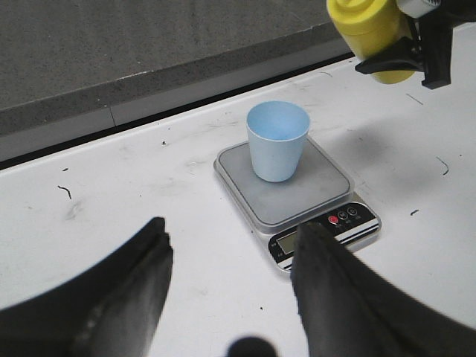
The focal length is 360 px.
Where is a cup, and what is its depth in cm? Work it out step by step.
Location: (277, 124)
Opposite edges: (278, 101), (278, 181)
Apparent size = 181 - 101 = 80 px
Actual size ~ 9.9 cm
Distance = focal length * actual size / apparent size = 360 * 9.9 / 80 = 44.5 cm
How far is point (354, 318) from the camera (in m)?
0.078
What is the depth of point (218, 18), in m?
0.673
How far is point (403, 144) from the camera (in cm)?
56.6
